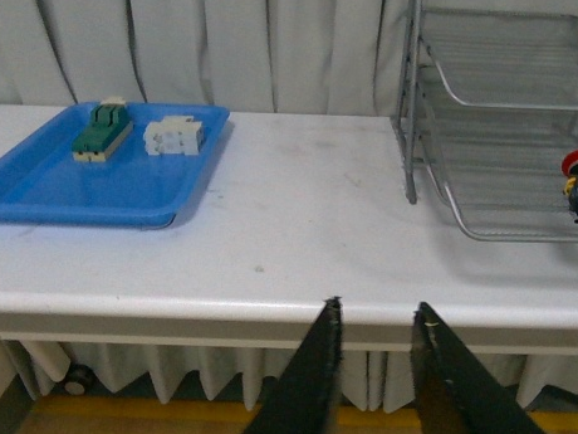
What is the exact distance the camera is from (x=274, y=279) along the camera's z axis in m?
0.497

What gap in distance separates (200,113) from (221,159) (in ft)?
0.429

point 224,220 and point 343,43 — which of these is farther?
point 343,43

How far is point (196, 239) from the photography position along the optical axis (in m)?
0.553

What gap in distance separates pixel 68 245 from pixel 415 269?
1.196ft

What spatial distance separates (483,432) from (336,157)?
2.152ft

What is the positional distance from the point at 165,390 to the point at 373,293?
2.916 ft

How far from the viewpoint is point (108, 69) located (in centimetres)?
82.5

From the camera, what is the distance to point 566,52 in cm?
62.9

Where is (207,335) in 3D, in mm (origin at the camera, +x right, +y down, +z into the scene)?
(-76, 112, 490)

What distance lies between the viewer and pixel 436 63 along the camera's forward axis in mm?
515

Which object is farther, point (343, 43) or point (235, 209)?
point (343, 43)

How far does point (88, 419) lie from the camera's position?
1.231m

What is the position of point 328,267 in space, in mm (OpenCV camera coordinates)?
(41, 51, 512)

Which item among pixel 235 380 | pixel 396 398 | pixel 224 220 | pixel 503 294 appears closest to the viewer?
pixel 503 294

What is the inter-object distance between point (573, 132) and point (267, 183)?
17.85 inches

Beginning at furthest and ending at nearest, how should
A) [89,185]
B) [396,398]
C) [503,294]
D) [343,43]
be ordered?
[396,398] → [343,43] → [89,185] → [503,294]

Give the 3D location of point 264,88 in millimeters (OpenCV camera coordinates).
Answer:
(-39, -210, 819)

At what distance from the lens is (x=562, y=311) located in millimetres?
454

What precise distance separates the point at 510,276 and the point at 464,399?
0.470m

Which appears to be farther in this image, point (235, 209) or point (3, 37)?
point (3, 37)

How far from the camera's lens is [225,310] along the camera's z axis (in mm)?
470

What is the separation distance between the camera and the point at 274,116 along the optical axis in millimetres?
836
